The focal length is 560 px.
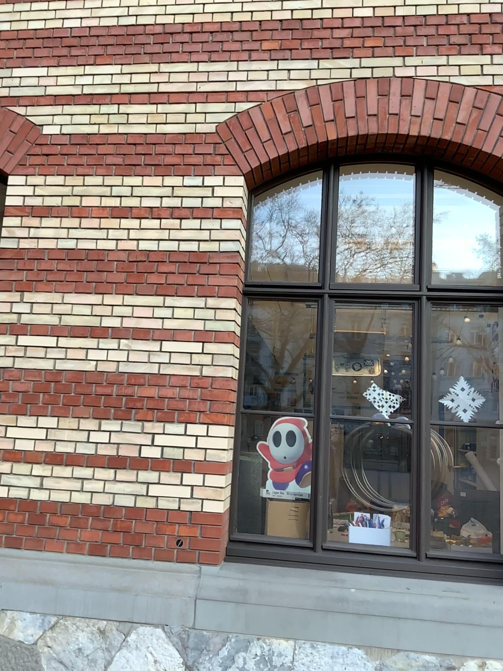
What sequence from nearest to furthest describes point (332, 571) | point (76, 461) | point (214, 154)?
point (332, 571) → point (76, 461) → point (214, 154)

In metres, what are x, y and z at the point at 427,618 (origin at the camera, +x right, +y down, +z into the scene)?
(0.91, 1.50, 2.88)

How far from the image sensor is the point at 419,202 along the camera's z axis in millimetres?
3562

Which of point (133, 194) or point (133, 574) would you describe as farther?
point (133, 194)

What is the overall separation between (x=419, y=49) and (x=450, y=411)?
2.26 m

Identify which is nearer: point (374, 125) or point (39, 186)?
point (374, 125)

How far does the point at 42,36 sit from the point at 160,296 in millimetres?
2049

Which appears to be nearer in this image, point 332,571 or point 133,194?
point 332,571

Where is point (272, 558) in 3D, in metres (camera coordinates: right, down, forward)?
(0.13, 1.32, 3.20)

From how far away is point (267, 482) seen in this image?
11.7 ft

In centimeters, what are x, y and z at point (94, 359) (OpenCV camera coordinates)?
(-96, 19, 342)

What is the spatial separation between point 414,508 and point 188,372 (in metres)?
1.56

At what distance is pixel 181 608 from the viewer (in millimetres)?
3025

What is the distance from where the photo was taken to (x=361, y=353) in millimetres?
3512

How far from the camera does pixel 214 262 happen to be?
3.41 metres

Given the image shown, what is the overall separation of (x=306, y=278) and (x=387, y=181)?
129cm

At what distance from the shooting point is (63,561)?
320 cm

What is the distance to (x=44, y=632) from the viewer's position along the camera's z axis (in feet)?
10.2

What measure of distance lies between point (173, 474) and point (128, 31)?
2911 mm

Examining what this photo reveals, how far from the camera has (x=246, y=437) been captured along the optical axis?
141 inches

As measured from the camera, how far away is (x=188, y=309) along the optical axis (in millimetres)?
3387

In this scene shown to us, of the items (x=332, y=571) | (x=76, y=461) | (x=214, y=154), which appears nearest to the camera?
(x=332, y=571)

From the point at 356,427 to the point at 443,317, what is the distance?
878 mm
